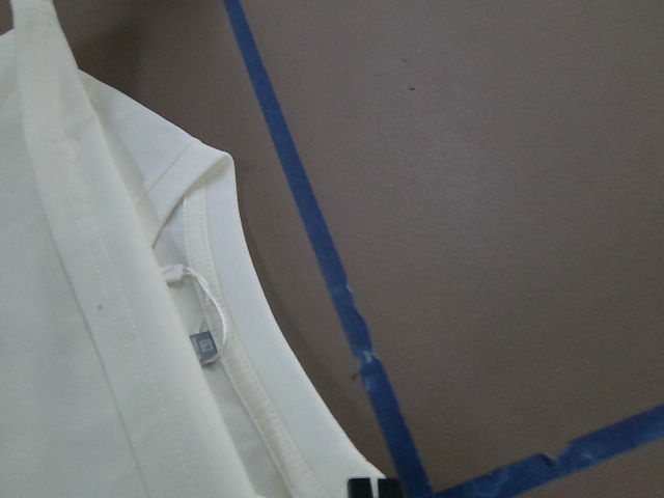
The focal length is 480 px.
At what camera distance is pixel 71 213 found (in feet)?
0.738

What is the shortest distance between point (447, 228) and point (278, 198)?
0.083 m

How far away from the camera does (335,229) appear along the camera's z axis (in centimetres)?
22.6

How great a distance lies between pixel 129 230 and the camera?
219 millimetres

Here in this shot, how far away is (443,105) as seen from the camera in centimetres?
24.8

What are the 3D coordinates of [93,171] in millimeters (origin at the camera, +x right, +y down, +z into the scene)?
(-117, -37, 234)

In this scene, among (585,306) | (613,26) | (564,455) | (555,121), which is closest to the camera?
(564,455)

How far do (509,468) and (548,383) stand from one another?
3.5 cm

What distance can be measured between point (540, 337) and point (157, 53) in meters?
0.266

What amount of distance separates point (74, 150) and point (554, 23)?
0.262 m

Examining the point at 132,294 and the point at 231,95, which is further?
the point at 231,95

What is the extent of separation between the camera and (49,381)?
0.698 feet

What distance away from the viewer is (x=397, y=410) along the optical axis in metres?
0.188

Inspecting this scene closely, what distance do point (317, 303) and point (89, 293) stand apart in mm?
100

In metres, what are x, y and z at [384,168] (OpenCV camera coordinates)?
(0.025, -0.039, 0.237)

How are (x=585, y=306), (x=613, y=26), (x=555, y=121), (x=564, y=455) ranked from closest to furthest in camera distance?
1. (x=564, y=455)
2. (x=585, y=306)
3. (x=555, y=121)
4. (x=613, y=26)

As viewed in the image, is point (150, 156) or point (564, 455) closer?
point (564, 455)

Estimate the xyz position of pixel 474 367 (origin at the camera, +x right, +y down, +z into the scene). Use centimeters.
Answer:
(5.6, 4.8, 19.0)

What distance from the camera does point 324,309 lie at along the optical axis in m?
0.210

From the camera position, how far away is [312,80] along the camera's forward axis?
26.8 cm

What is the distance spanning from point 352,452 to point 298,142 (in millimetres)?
153

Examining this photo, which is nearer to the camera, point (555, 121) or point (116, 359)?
point (116, 359)

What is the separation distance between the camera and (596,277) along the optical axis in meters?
0.199
